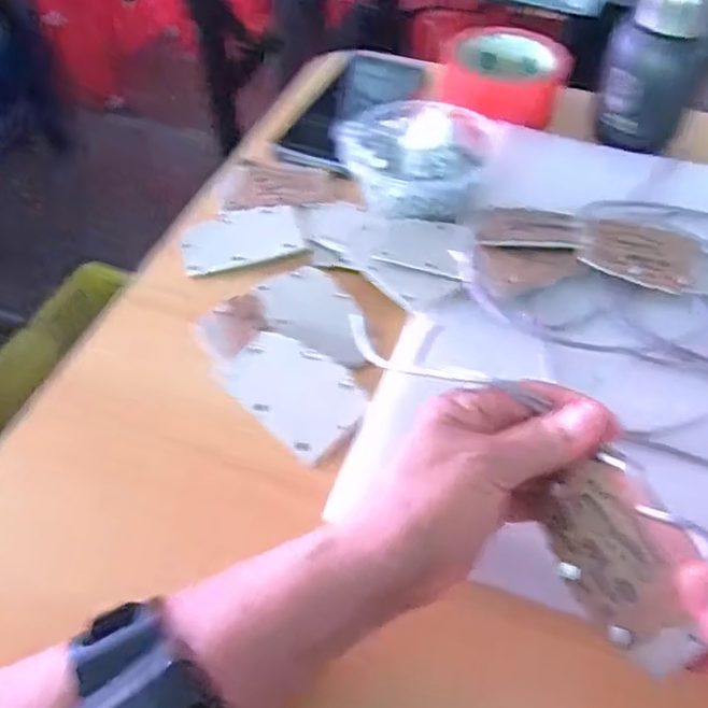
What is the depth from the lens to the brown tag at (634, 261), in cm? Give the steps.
Opposite edges: (579, 239), (707, 271)
Physical span parallel to the image plane ≈ 8.5 cm
Span in pixels = sqrt((707 - 579)^2 + (271 - 239)^2) = 132 px
Focal length ≈ 690 px
Distance from the camera = focal length * physical span / span in pixels = 690 * 8.5 / 132 = 44.4 cm
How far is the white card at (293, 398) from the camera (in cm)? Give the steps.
Opposite edges: (248, 343), (347, 438)
Physical span parallel to the image plane ≈ 8.0 cm
Span in pixels = sqrt((347 - 248)^2 + (438 - 343)^2) = 137 px
Distance from the camera = focal length * physical span / span in pixels = 690 * 8.0 / 137 = 40.3 cm
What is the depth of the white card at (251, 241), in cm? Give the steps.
Opposite edges: (180, 252), (299, 224)
Physical span parallel to the image plane ≈ 8.6 cm
Span in pixels = sqrt((299 - 180)^2 + (252 - 224)^2) = 122 px
Distance from the camera = focal length * physical span / span in pixels = 690 * 8.6 / 122 = 48.6 cm
